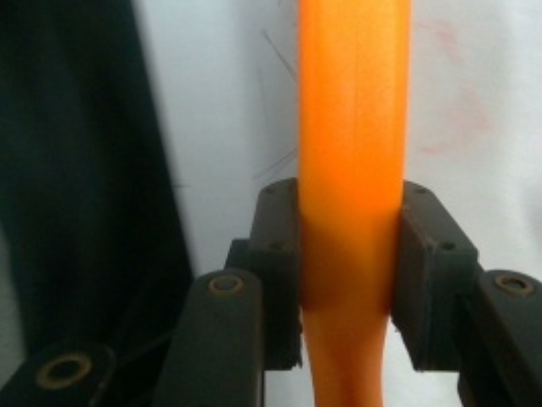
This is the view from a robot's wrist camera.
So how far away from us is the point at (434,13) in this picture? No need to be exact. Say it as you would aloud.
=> one hundred fifty millimetres
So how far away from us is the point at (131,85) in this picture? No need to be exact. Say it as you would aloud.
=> one hundred seventy millimetres
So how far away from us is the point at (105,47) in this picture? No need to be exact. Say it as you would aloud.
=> one hundred seventy-one millimetres
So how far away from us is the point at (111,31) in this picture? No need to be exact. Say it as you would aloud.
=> one hundred sixty-nine millimetres
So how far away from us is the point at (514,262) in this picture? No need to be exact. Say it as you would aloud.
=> one hundred fifty-five millimetres
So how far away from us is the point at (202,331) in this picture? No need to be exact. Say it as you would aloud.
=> sixty-two millimetres
